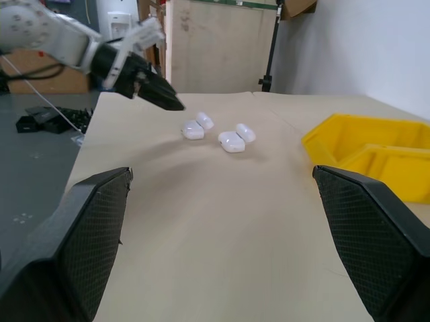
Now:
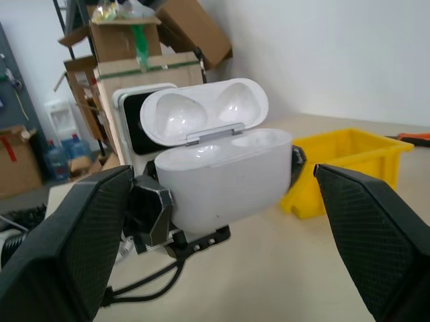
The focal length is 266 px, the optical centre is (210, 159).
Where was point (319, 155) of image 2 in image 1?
[375, 139]
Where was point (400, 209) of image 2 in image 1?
on the gripper
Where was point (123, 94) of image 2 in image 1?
moved
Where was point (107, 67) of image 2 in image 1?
out of view
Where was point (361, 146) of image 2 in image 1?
[425, 144]
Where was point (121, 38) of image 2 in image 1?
out of view
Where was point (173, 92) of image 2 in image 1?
moved
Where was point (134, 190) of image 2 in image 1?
on the gripper
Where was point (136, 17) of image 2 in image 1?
out of view
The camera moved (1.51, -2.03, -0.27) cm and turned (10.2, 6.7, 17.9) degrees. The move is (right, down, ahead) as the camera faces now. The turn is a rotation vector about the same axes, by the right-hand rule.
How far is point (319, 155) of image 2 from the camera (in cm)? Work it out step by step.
Same point in image 1: (375, 139)
Lens distortion: small
Corrected for the turn = (375, 139) rotated by (-10.2, -6.7, -17.9) degrees = (327, 144)
Disparity in y = 144 - 155 = -11 px
Pixels from centre = 144 - 159 = -15 px
Depth = (focal length × move down - pixels from centre × move ahead) / disparity = (266 × (-2.03) - (-15) × (-0.27)) / (-11) = (-539.98 - 4.05) / (-11) = -544.03 / (-11) = 49.5 cm
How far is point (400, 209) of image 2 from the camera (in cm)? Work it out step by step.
Same point in image 1: it moves with the camera, so can't triangulate
Estimated depth ≈ 6.5 cm
